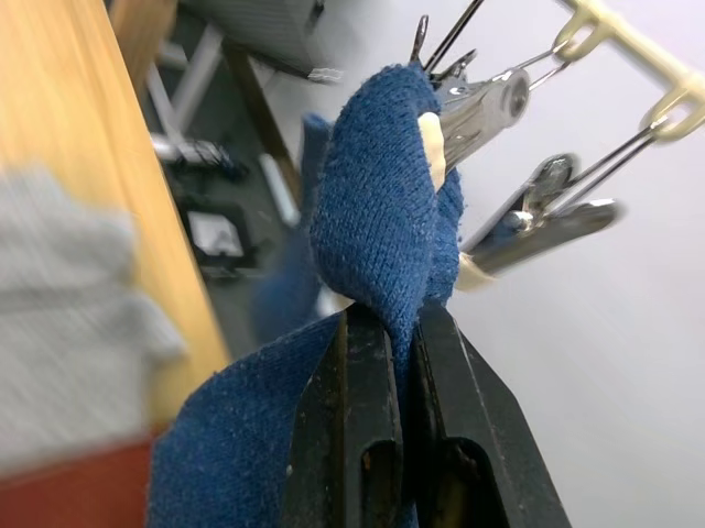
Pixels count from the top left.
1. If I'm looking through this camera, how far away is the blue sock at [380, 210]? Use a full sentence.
The distance from the camera to the blue sock at [380, 210] is 8.2 centimeters.
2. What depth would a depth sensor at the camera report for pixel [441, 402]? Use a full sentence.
The z-distance from the camera to pixel [441, 402] is 6.4 centimeters.
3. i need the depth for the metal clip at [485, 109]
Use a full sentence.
From the viewpoint of this photo, the metal clip at [485, 109] is 13.1 centimeters away.
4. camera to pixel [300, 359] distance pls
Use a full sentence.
The distance from the camera to pixel [300, 359] is 10.1 centimeters.
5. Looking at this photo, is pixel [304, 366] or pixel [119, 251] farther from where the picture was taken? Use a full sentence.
Of pixel [304, 366] and pixel [119, 251], the one farther from the camera is pixel [119, 251].
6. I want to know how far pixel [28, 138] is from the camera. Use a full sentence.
The z-distance from the camera to pixel [28, 138] is 26.3 centimeters.
